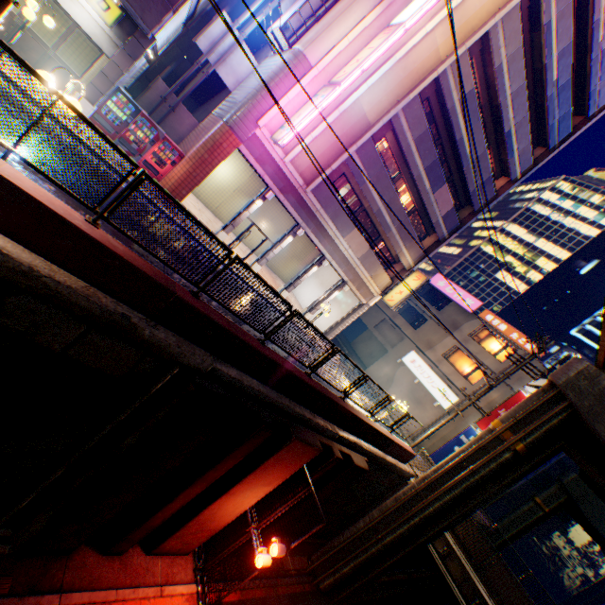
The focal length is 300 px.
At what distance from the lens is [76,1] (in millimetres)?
10227

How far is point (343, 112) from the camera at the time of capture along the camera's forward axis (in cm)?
1512

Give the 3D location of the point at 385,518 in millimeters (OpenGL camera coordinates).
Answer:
(3794, -9908, -13875)

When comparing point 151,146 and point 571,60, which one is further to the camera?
point 571,60

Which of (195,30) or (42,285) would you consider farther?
(195,30)

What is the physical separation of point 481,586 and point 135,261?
17759 millimetres

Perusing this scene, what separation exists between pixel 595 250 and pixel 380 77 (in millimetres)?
58873

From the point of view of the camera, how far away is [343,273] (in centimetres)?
2091

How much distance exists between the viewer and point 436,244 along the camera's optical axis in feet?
73.8

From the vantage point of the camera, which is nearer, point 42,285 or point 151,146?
point 42,285

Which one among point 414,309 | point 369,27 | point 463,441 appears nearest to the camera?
point 369,27

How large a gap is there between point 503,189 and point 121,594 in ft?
93.4

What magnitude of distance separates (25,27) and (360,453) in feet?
60.1

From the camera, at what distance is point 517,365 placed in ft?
51.1

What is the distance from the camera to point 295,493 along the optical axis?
34.5 ft

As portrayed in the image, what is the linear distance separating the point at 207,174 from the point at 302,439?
1246 cm

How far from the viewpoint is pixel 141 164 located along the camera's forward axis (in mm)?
13898

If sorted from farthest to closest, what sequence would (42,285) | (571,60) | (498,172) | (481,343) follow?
(481,343) > (498,172) > (571,60) > (42,285)

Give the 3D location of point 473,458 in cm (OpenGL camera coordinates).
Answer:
(747, -685, -1324)

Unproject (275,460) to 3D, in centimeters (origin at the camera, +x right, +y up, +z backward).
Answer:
(-79, -463, -884)

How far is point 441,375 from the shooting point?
27109mm

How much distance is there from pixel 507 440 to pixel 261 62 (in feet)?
74.5

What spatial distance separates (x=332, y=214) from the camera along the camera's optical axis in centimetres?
1784
